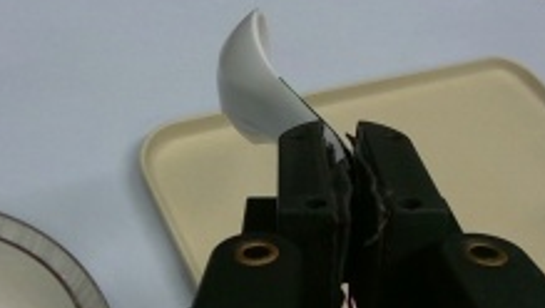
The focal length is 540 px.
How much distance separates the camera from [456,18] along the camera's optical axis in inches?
21.64

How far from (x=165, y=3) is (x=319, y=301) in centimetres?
39.7

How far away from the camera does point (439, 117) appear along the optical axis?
43.2 centimetres

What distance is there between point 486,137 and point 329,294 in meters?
0.389

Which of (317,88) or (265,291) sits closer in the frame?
(265,291)

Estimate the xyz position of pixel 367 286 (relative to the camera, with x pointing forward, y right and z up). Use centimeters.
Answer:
(8.5, 1.5, -2.1)

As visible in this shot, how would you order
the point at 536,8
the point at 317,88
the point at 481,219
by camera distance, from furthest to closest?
1. the point at 536,8
2. the point at 317,88
3. the point at 481,219

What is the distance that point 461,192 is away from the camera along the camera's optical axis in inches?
15.09

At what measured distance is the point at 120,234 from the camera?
29.6 cm

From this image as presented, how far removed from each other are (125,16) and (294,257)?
0.382 m

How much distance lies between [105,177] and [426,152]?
0.228 meters

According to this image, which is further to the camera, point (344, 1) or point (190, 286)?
point (344, 1)

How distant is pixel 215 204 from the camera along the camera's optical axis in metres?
0.322

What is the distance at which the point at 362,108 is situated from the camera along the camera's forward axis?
1.357 feet

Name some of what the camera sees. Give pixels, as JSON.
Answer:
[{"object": "white spoon", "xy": [260, 83]}]

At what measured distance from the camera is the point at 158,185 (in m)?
0.318

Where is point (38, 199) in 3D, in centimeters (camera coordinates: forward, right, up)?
(29.6, -12.7, -2.5)

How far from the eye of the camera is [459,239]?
0.075 meters
